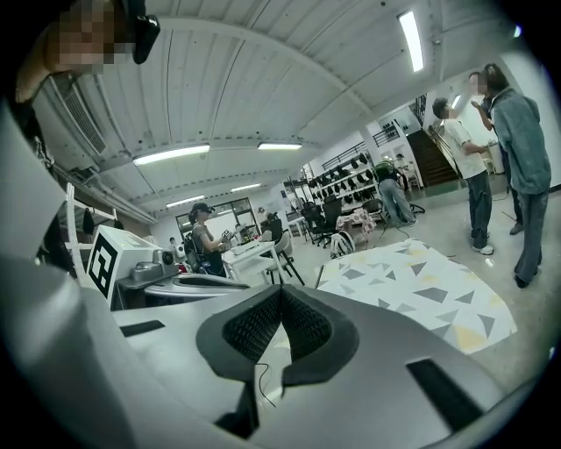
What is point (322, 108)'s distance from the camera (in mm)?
2261

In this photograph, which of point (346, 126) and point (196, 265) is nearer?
point (196, 265)

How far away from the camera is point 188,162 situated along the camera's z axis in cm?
250.9

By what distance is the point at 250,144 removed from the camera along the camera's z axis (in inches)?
103.59

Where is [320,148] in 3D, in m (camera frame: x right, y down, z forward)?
(1.259, -2.311, 3.993)

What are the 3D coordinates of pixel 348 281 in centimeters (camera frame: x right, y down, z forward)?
(31.8, 29.8, 56.5)

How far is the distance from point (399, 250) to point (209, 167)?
3.95 meters

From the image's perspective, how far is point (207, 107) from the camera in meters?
1.44

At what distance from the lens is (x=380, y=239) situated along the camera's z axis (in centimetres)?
210.7

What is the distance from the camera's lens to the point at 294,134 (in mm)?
3085

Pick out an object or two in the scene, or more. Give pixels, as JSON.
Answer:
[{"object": "tablecloth", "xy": [416, 290]}]

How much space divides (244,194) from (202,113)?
401.7cm

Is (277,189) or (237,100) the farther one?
(277,189)

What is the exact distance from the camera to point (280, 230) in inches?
114.37

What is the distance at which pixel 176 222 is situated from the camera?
4363 millimetres

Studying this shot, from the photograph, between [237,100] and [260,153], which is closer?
[237,100]

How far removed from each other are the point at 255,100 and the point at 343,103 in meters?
1.92

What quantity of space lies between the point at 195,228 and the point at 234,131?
200.2 centimetres
